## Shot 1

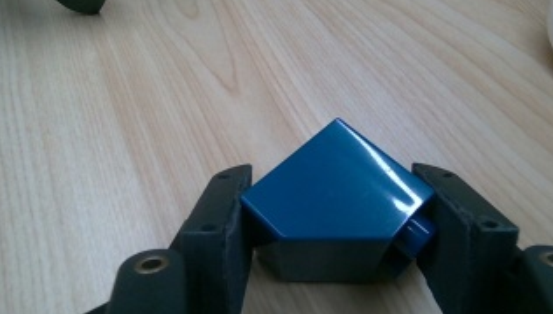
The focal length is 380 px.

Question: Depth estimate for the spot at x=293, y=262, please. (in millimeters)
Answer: 76

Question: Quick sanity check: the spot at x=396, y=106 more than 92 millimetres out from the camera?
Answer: Yes

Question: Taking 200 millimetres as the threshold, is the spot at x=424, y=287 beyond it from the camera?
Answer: No

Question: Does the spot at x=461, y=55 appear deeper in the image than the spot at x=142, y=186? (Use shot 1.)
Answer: Yes

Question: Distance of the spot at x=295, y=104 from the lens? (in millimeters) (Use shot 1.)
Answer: 140

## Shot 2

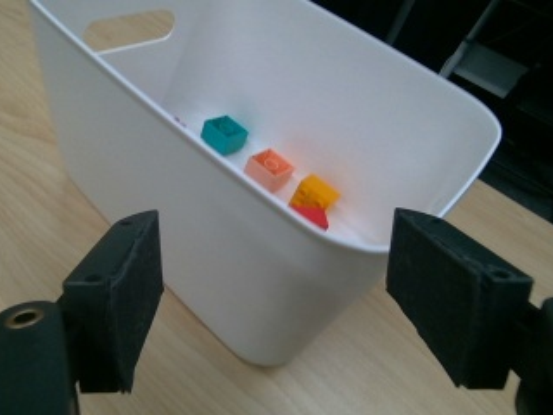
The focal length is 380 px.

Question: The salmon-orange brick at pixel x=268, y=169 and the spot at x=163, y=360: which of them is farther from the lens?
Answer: salmon-orange brick at pixel x=268, y=169

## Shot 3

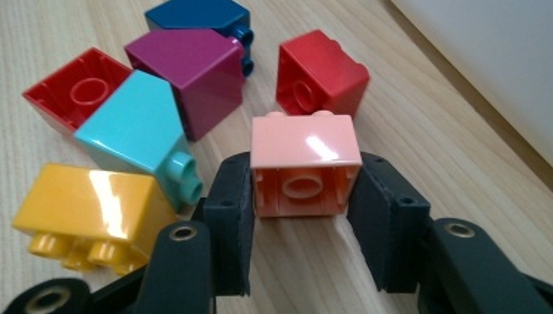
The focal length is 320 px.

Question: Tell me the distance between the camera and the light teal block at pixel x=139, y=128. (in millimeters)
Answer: 96

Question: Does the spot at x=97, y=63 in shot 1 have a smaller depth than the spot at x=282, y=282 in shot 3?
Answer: No

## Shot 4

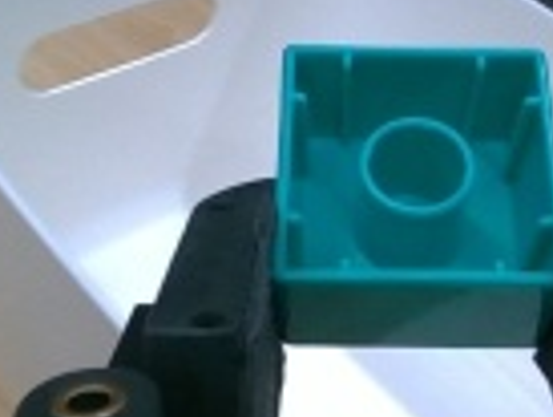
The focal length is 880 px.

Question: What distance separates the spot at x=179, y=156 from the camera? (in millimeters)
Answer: 381

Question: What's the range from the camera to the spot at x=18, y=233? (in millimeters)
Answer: 206

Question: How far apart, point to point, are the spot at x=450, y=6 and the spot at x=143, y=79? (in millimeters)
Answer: 119

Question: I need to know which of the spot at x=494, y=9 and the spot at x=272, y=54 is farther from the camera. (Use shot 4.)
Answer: spot at x=272, y=54

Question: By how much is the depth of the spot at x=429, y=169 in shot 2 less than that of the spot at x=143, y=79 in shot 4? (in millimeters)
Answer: 66

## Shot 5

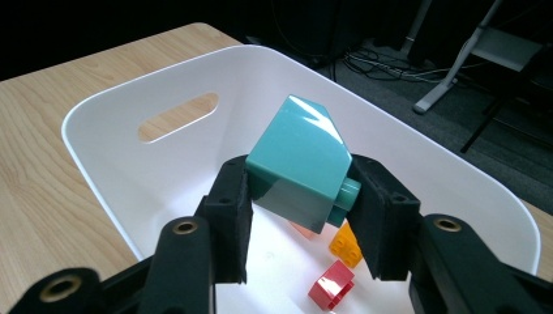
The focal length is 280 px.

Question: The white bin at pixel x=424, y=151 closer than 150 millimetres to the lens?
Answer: No

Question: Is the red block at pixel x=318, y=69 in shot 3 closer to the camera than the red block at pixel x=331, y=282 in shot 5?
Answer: Yes

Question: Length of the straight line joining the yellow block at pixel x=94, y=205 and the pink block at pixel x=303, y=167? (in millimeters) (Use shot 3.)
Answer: 55

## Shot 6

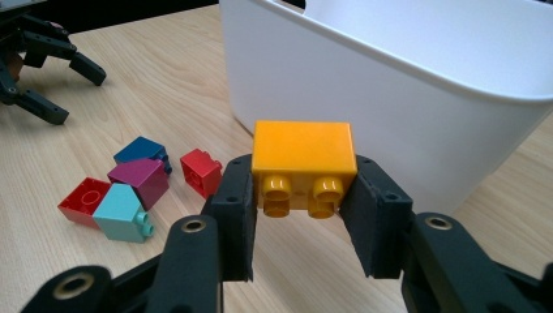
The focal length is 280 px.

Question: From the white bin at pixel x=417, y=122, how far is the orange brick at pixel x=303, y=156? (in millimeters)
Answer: 83

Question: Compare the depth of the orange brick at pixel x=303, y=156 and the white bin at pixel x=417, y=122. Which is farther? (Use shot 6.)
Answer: white bin

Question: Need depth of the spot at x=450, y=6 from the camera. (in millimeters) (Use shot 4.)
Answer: 310

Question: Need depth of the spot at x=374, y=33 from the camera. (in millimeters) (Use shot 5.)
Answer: 2025

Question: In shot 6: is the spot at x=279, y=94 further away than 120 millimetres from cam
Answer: Yes

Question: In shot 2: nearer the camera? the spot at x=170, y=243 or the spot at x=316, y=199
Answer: spot at x=170, y=243

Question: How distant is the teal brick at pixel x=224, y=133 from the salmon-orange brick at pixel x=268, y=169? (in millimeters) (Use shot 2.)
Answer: 58

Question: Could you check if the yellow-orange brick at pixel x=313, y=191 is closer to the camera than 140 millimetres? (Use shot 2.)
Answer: No

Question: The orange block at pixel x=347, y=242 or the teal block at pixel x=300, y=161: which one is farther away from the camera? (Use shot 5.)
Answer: orange block

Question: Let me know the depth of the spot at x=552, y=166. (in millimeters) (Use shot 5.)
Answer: 1418

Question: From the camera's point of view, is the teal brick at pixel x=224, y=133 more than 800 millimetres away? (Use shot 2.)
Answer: No

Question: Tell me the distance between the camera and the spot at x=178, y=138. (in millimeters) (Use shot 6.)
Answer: 303

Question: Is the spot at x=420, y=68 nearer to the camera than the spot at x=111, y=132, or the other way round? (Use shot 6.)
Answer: spot at x=420, y=68

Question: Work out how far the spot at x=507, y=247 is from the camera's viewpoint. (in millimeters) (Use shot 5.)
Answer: 166

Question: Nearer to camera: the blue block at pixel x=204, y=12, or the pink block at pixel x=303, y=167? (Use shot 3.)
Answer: pink block

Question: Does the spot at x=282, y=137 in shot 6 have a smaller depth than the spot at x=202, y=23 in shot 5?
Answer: Yes

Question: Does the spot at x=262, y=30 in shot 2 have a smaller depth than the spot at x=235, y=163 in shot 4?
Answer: Yes

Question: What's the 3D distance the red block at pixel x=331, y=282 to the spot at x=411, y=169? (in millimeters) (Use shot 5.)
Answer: 112

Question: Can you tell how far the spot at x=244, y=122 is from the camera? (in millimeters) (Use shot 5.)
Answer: 308

